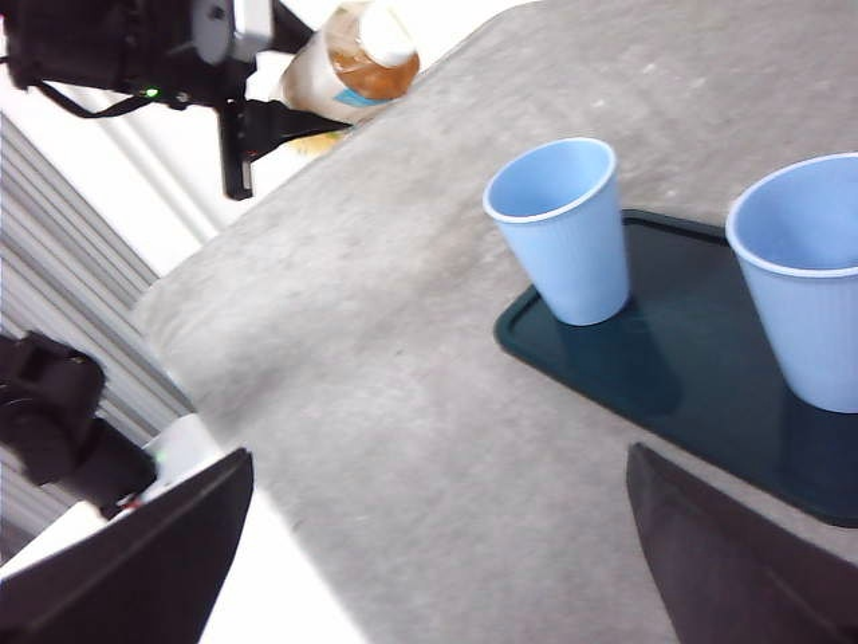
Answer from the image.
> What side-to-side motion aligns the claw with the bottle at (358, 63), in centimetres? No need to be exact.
That's 5 centimetres left.
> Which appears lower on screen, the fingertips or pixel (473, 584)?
In the photo, pixel (473, 584) appears lower than the fingertips.
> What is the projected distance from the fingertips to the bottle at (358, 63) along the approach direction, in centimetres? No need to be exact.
28 centimetres forward.
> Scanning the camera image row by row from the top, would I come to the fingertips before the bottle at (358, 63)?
No.
